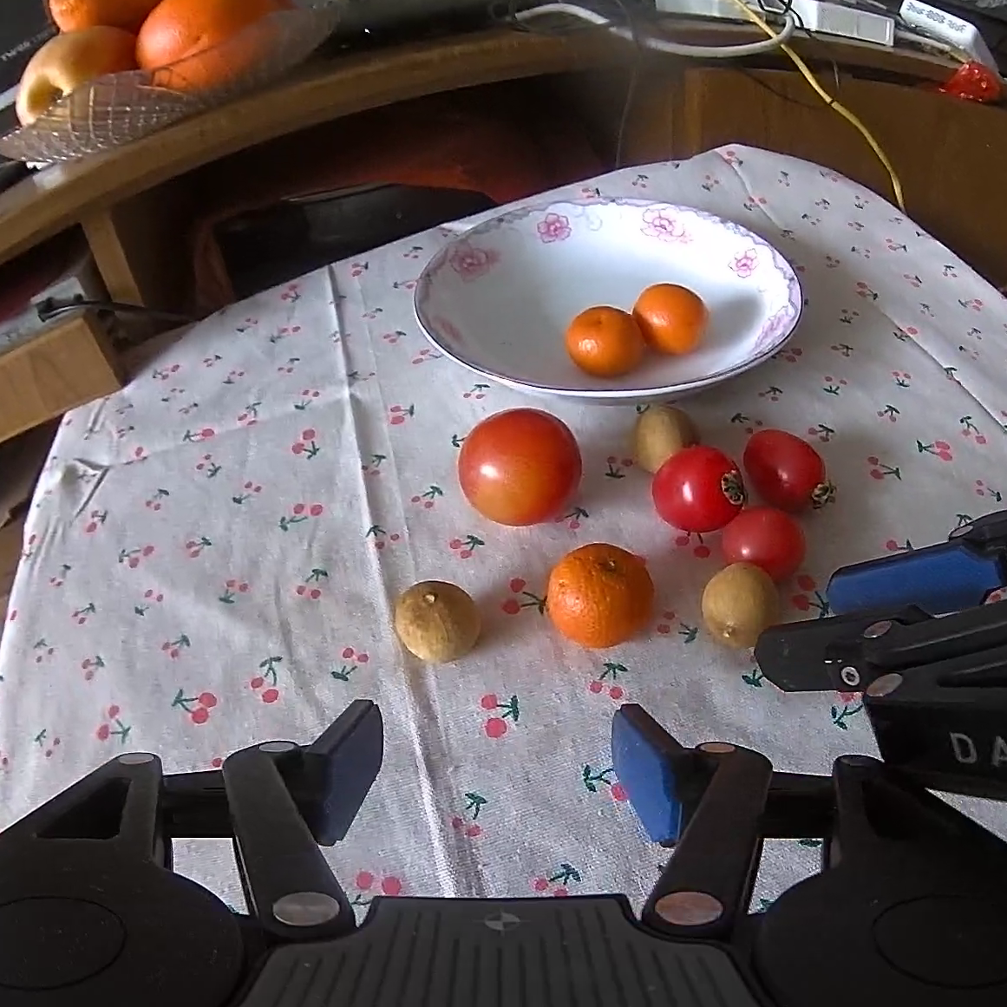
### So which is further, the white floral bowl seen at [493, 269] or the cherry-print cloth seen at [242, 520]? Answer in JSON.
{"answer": "white floral bowl"}

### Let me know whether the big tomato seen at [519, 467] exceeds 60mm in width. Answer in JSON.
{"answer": false}

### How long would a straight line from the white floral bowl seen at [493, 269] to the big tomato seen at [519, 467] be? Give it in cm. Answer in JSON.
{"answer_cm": 17.0}

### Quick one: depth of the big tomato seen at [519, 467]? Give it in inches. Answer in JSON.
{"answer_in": 8.5}

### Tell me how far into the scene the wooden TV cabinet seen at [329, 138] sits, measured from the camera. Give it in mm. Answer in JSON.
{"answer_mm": 420}

